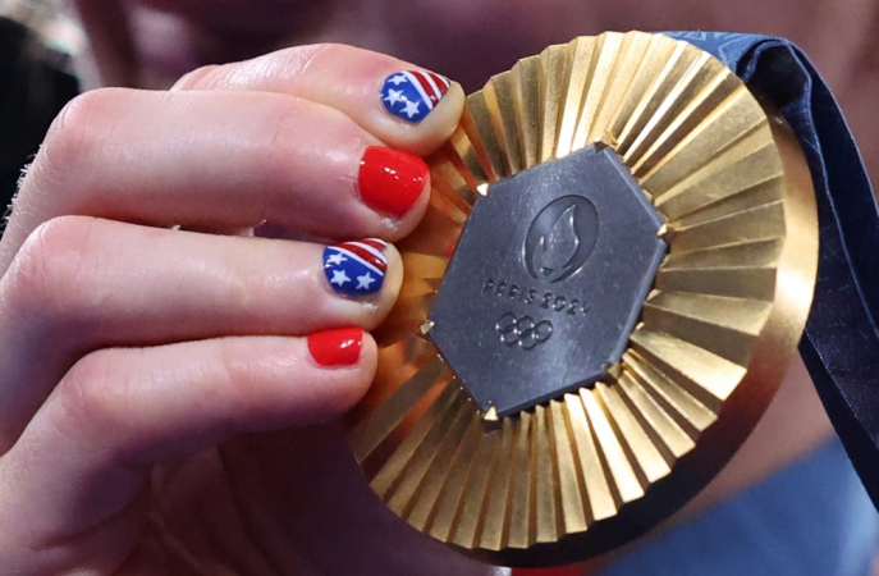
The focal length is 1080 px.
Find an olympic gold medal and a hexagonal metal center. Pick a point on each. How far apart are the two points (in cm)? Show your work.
Olympic gold medal: at (589, 301), depth ≈ 16.0 cm
Hexagonal metal center: at (548, 280), depth ≈ 16.6 cm
Gap in the image plane ≈ 0.6 cm
Depth gap = 16.6 − 16.0 = 0.6 cm
Straight-line distance = √(gap in the image plane² + depth gap²) = √(0.6² + 0.6²) = 0.8 cm
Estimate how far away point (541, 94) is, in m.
0.18
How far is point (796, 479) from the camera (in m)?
0.25
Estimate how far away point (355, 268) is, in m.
0.17
